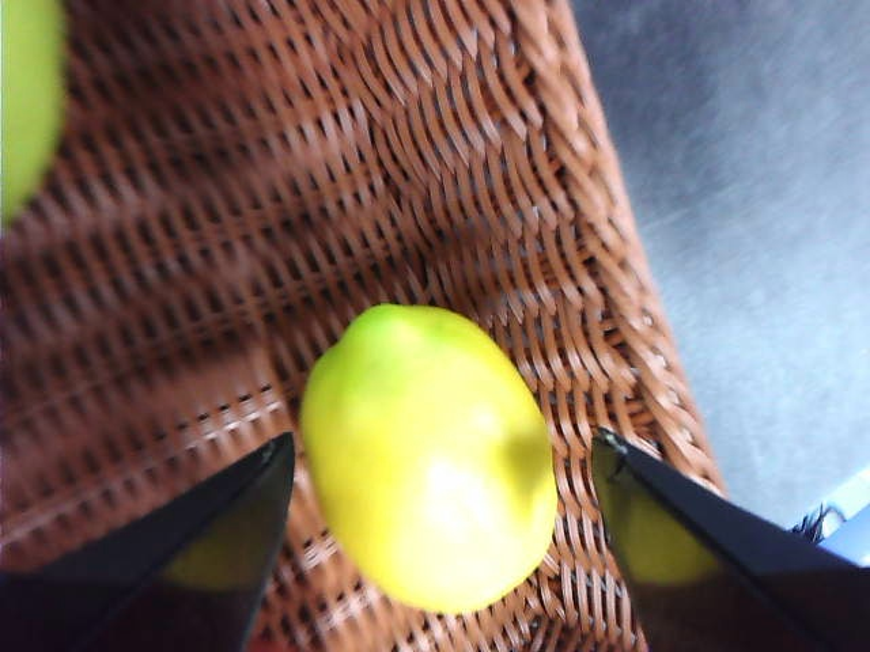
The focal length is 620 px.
[request] Operator question: how far should I jog the arm left/right and up/down to center on the basket @ (x=272, y=204)?
[reply] left by 46 millimeters; up by 45 millimeters
[request] For the lemon @ (x=427, y=457), what's the left/right correction for the gripper?
[reply] left by 3 millimeters
